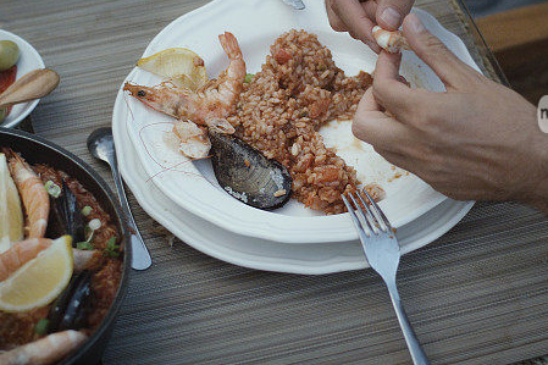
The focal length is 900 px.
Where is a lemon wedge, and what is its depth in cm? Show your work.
Location: (3, 208)
Endpoints: (0, 154), (5, 250)
Size in pixels = √((5 − 0)² + (250 − 154)²) = 96 px
True size ≈ 6.4 cm
Distance = focal length × true size / size in pixels = 900 × 6.4 / 96 = 60.0 cm
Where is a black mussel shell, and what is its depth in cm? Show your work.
Location: (249, 172)
Endpoints: (208, 134), (287, 200)
Size in pixels = √((287 − 208)² + (200 − 134)²) = 103 px
True size ≈ 8.0 cm
Distance = focal length × true size / size in pixels = 900 × 8.0 / 103 = 69.9 cm
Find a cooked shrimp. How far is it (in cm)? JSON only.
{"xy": [26, 357], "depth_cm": 51.7}
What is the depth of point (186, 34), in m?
0.778
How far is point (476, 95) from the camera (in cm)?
64.3
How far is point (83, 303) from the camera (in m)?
0.551
